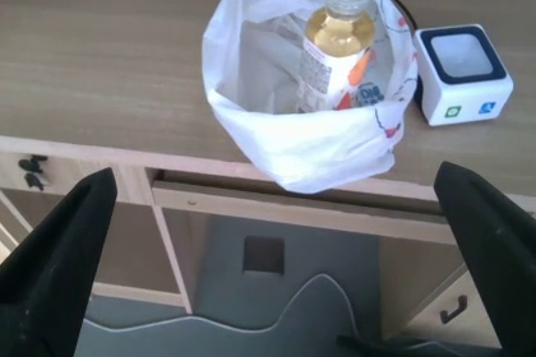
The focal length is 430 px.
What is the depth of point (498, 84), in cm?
48.4
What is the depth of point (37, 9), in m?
0.647
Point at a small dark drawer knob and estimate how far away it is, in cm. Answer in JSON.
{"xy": [446, 316], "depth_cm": 79.9}
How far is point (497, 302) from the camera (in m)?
0.101
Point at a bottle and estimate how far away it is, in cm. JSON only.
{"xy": [338, 41], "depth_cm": 40.1}
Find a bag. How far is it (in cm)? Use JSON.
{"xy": [318, 151], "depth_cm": 40.8}
